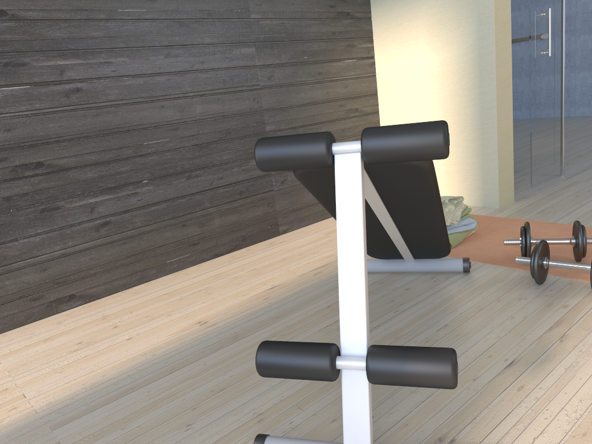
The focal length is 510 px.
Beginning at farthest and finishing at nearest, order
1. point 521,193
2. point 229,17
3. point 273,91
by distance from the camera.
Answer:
point 521,193 > point 273,91 > point 229,17

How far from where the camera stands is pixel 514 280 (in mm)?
2077

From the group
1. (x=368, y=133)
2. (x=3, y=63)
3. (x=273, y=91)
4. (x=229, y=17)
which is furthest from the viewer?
(x=273, y=91)

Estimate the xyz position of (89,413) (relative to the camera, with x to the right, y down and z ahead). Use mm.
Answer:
(-612, 568, 1519)

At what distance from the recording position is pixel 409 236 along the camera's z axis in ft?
6.04

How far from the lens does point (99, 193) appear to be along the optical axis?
2.41 meters

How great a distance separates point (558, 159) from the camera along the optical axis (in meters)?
3.74

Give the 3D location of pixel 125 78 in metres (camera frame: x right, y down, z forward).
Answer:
(-0.81, -0.68, 2.43)

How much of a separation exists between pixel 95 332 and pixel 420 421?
4.50ft

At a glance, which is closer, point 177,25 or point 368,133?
point 368,133

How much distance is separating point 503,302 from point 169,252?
1.63 m

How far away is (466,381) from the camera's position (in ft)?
4.74

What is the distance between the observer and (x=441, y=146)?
1060 millimetres

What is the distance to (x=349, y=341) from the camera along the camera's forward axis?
1.14 meters

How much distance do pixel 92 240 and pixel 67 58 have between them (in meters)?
0.82

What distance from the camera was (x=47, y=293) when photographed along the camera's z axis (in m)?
2.30

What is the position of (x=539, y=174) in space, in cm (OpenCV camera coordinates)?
(168, -33, 355)

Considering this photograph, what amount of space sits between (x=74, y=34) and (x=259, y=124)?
1.08m

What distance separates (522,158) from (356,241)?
337 centimetres

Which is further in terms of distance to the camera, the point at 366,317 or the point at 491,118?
the point at 491,118

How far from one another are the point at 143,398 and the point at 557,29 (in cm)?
349

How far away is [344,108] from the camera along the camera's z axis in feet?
11.2
